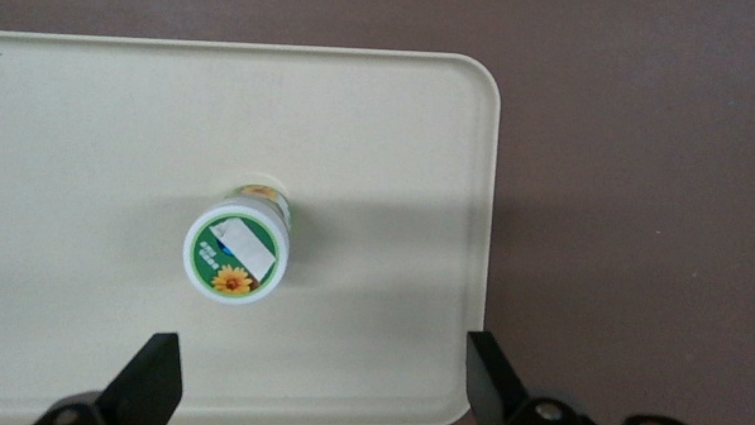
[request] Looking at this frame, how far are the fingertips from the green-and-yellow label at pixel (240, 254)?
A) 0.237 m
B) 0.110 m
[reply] B
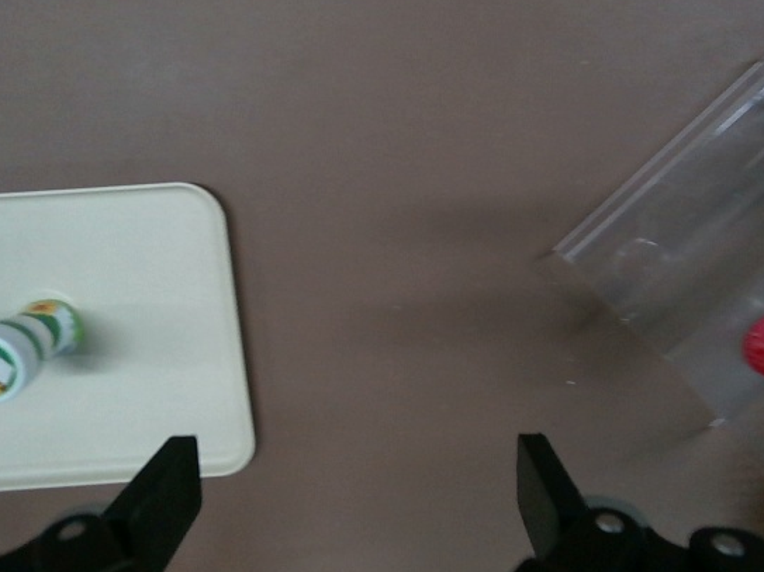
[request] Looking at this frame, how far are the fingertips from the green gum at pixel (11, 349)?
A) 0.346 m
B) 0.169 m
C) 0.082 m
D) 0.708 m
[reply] A
